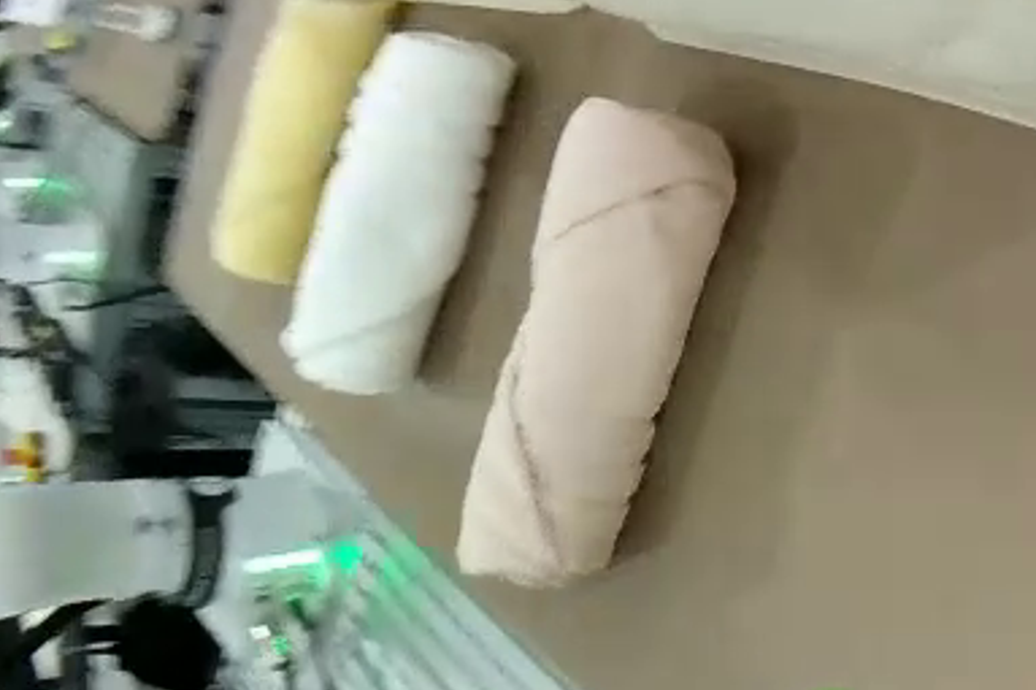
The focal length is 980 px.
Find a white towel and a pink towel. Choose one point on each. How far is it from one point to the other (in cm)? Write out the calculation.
White towel: at (398, 204), depth ≈ 51.4 cm
Pink towel: at (639, 190), depth ≈ 37.8 cm
Gap across the image ≈ 12.3 cm
Depth gap = 51.4 − 37.8 = 13.6 cm
Straight-line distance = √(gap across the image² + depth gap²) = √(12.3² + 13.6²) = 18.3 cm
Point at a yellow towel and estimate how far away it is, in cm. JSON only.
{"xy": [320, 47], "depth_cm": 61.1}
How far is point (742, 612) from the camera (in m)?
0.411
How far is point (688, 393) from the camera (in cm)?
43.5
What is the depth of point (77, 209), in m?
2.050
